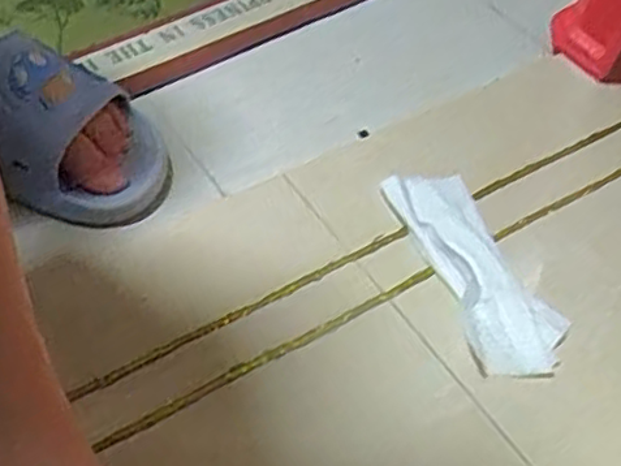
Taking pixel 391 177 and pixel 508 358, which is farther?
pixel 391 177

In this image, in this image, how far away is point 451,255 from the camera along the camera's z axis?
48.1 cm

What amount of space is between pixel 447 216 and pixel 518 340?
3.53 inches

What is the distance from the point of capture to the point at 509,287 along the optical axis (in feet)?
1.56

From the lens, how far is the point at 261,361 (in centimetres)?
44.3

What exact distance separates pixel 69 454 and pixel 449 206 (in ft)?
0.99

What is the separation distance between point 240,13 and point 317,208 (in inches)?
9.17

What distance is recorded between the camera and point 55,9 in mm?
651

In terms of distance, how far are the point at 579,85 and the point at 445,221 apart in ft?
0.66

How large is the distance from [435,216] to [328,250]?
70 millimetres

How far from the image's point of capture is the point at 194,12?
650 millimetres

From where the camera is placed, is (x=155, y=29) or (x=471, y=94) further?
(x=471, y=94)

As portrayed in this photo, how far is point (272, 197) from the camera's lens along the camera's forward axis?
20.86 inches

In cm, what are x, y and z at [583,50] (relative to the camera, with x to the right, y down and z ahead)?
(20.8, -13.9, 62.9)

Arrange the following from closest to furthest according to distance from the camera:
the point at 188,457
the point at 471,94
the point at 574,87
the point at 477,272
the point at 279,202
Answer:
the point at 188,457 → the point at 477,272 → the point at 279,202 → the point at 574,87 → the point at 471,94

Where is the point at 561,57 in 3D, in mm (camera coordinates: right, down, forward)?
(197, -138, 648)

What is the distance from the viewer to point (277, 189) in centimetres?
53.0

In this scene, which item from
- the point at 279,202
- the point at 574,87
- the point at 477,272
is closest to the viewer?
the point at 477,272

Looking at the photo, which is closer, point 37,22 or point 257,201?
point 257,201

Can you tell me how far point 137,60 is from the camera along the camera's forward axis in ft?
2.01

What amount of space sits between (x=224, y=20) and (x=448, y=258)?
29.5 centimetres

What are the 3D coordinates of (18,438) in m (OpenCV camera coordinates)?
(-0.104, 0.073, 0.287)

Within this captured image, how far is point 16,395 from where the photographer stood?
0.947 ft
